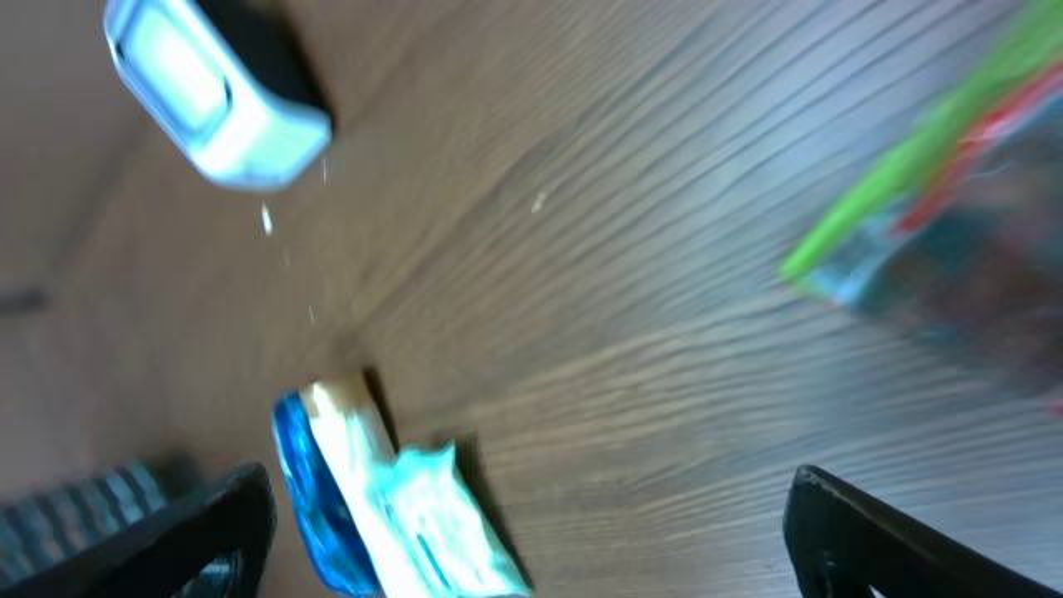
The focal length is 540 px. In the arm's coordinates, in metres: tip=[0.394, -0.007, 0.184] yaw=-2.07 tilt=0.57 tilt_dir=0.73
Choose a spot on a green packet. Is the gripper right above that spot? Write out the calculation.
Green packet: pixel (1023, 55)
Where the gripper would land: (739, 286)
Error right in the image: about 0.086 m
Error up in the image: about 0.095 m
Image right, in the arm's axes = (cos(yaw), sin(yaw)) = (cos(-2.07), sin(-2.07)) = (-0.479, -0.878)
Image up, in the arm's axes = (-sin(yaw), cos(yaw)) = (0.878, -0.479)
Move = error right * image right + error up * image up = 0.086 * (-0.479, -0.878) + 0.095 * (0.878, -0.479) = (0.042, -0.121) m
Target = tip + move = (0.394, -0.007) + (0.042, -0.121) = (0.436, -0.128) m
Distance to move = sqrt(0.042^2 + (-0.121)^2) = 0.128 m
Lined up (within 0.02 m)? 0.128 >= 0.02, so no
